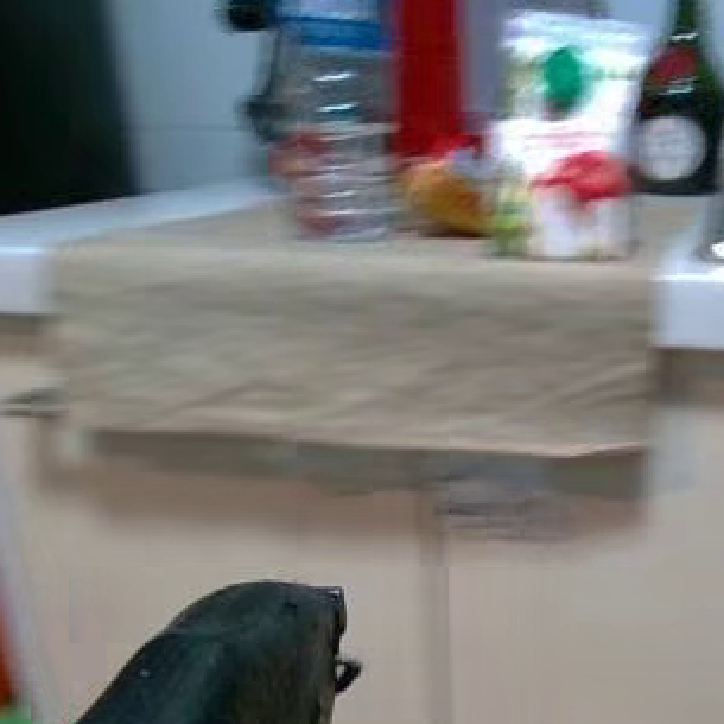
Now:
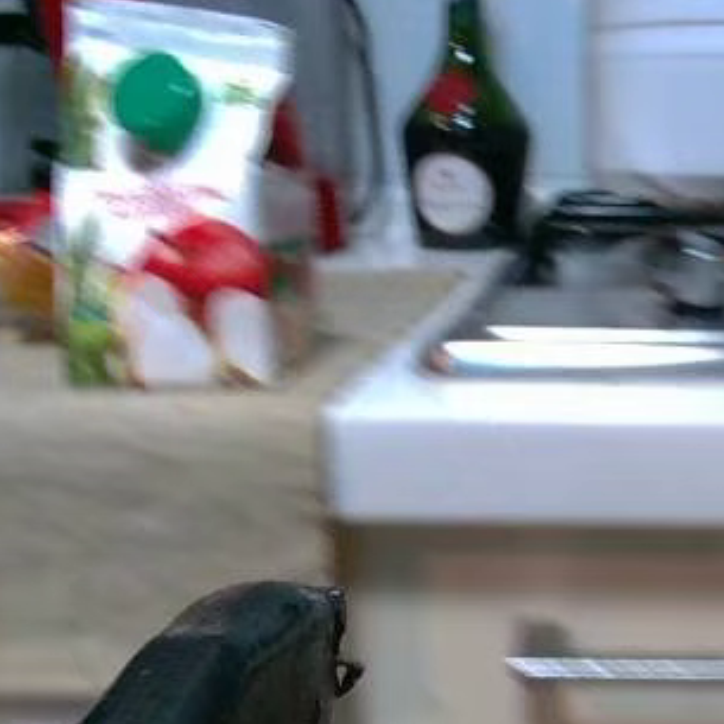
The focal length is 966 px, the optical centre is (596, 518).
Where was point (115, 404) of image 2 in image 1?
[526, 267]
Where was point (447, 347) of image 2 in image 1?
[723, 242]
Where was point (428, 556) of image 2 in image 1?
[706, 377]
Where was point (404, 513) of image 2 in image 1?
[697, 345]
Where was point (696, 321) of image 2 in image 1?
out of view
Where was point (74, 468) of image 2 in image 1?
[499, 305]
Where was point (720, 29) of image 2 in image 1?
out of view
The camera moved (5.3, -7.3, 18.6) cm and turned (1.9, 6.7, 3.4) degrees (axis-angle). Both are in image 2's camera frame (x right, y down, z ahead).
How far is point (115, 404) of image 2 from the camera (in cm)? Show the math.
In image 1: (526, 267)
Lens distortion: small
With the camera's turn undone = (526, 267) rotated by (-1.9, -6.7, -3.4) degrees = (398, 305)
Parallax in x = 398 − 115 = 283 px
Pixels from centre = 398 − 596 = -198 px
Depth = (focal length × move right − pixels from centre × move ahead) / parallax = (966 × 5.3 − (-198) × 18.6) / 283 = (5119.8 − (-3682.8)) / 283 = 8802.6 / 283 = 31.1 cm
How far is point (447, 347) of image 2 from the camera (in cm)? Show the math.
In image 1: (723, 242)
Lens distortion: small
With the camera's turn undone = (723, 242) rotated by (-1.9, -6.7, -3.4) degrees = (593, 275)
Parallax in x = 593 − 447 = 146 px
Pixels from centre = 593 − 596 = -3 px
Depth = (focal length × move right − pixels from centre × move ahead) / parallax = (966 × 5.3 − (-3) × 18.6) / 146 = (5119.8 − (-55.8)) / 146 = 5175.6 / 146 = 35.4 cm
